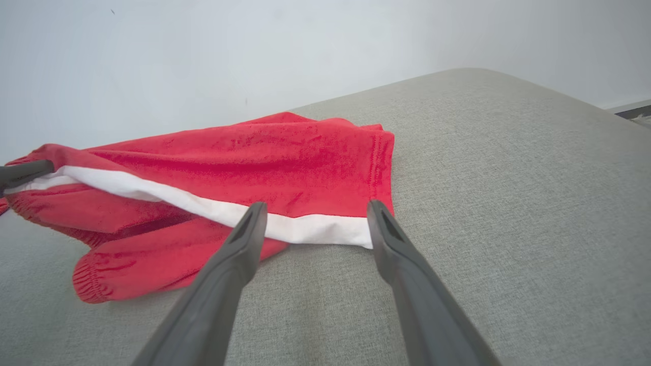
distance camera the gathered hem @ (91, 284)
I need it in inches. Roughly 7.1 in.
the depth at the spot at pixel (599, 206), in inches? Roughly 6.6 in.
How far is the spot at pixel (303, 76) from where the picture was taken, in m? Roughly 0.579 m.
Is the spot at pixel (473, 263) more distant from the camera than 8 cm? Yep.
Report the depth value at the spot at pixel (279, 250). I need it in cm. Roughly 19.8 cm.
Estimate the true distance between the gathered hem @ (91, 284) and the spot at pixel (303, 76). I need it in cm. Roughly 54.9 cm.
